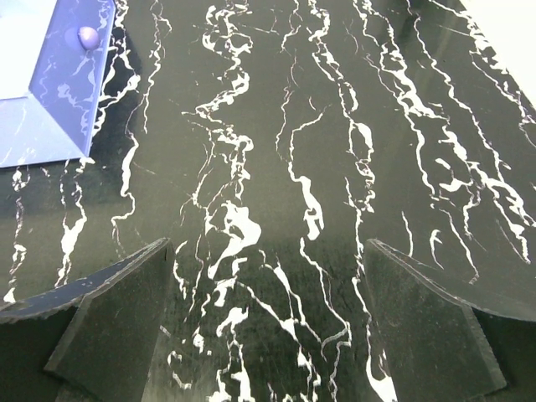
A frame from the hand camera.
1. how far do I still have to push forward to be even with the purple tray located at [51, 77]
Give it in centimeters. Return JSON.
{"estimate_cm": 14.2}
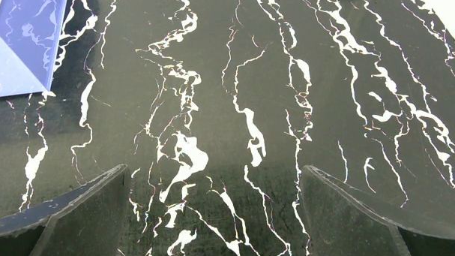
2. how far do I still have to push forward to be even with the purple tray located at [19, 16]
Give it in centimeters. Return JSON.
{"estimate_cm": 14.4}
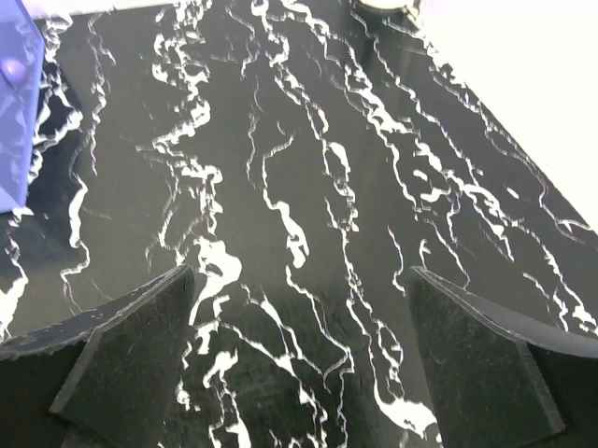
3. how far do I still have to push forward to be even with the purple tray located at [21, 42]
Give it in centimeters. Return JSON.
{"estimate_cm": 23.8}
